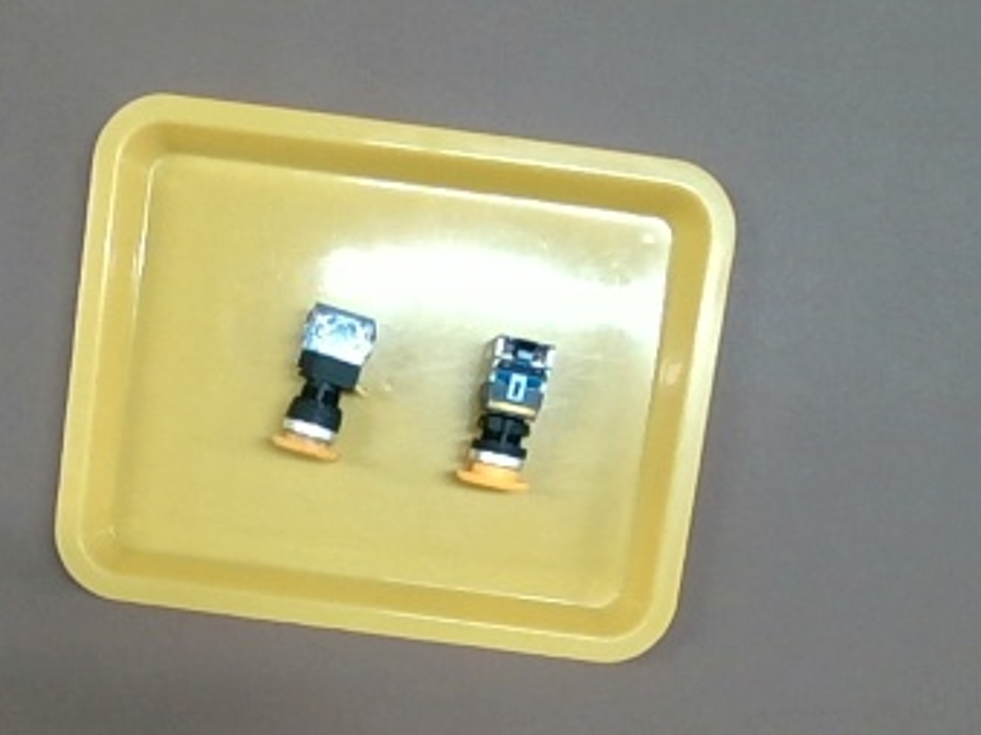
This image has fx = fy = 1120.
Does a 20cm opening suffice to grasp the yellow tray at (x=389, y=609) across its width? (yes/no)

no

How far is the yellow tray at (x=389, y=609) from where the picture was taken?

602mm or so.

